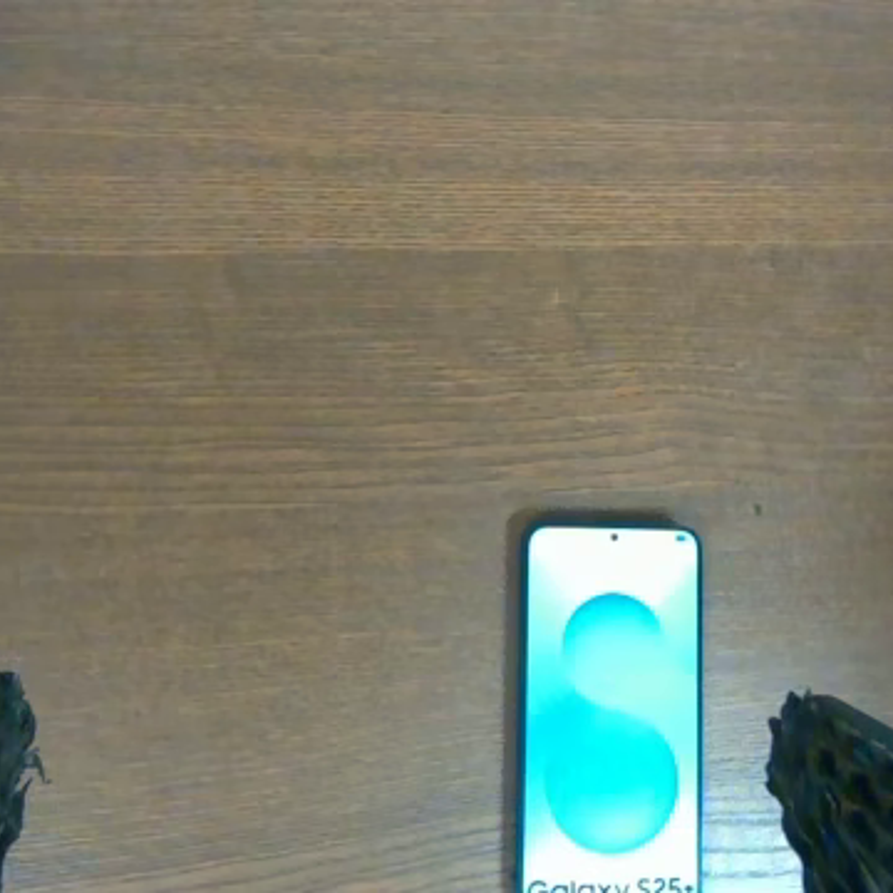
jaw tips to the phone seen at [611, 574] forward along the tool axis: 8.0 inches
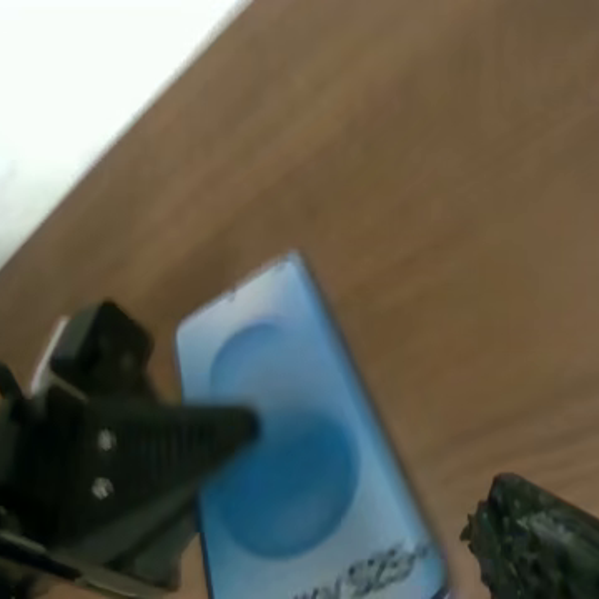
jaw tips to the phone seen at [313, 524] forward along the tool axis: 1.8 inches
